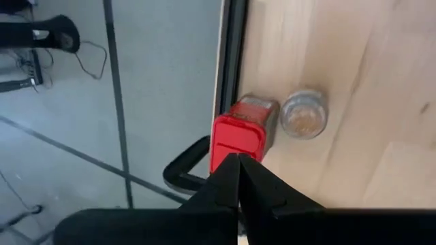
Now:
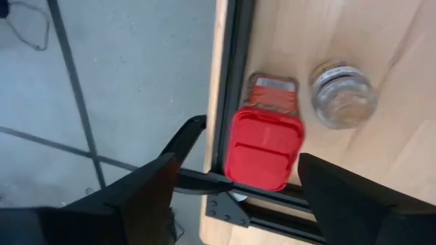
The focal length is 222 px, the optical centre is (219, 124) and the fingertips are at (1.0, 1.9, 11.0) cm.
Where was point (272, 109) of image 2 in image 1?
[242, 118]
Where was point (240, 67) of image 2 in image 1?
[232, 86]
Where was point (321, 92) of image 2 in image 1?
[285, 107]
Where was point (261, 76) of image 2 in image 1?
[249, 97]
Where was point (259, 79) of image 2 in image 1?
[245, 98]
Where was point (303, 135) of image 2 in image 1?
[265, 139]
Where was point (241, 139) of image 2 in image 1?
[219, 139]
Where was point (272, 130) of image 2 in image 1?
[239, 132]
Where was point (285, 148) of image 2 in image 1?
[249, 147]
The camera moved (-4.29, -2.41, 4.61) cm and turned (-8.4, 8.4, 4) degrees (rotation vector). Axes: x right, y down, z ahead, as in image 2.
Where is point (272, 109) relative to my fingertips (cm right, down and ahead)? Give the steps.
In image 1: (242, 118)
Lens distortion: small
Without the rotation = (242, 118) rotated by (8.4, -8.4, -4) degrees = (208, 85)
Shift in x = 208 - 272 = -64 px
Pixels from centre = 208 - 219 = -11 px
Depth = (focal length * move right - pixels from centre * move ahead) / shift = (222 * (-4.29) - (-11) * 4.61) / (-64) = (-952.38 - (-50.71)) / (-64) = -901.67 / (-64) = 14.1 cm
Right of the camera = (x - centre x) * depth / focal length = (272 - 219) * 14.1 / 222 = 3.4 cm
Down from the camera = (y - centre y) * depth / focal length = (109 - 124) * 14.1 / 222 = -1.0 cm
Offset = (right, down, depth) - fingertips = (3.4, -1.0, 14.1) - (1.0, 1.9, 11.0) = (2.4, -2.9, 3.1) cm
Would the fingertips close on that exact spot? no
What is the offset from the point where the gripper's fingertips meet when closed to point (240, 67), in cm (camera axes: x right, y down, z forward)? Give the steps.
In image 1: (232, 86)
Lens distortion: small
Without the rotation = (232, 86) rotated by (8.4, -8.4, -4) degrees = (195, 51)
Shift in x = 195 - 240 = -45 px
Pixels from centre = 195 - 219 = -24 px
Depth = (focal length * move right - pixels from centre * move ahead) / shift = (222 * (-4.29) - (-24) * 4.61) / (-45) = (-952.38 - (-110.64)) / (-45) = -841.74 / (-45) = 18.7 cm
Right of the camera = (x - centre x) * depth / focal length = (240 - 219) * 18.7 / 222 = 1.8 cm
Down from the camera = (y - centre y) * depth / focal length = (67 - 124) * 18.7 / 222 = -4.8 cm
Offset = (right, down, depth) - fingertips = (1.8, -4.8, 18.7) - (1.0, 1.9, 11.0) = (0.8, -6.7, 7.7) cm
Would the fingertips close on that exact spot? no
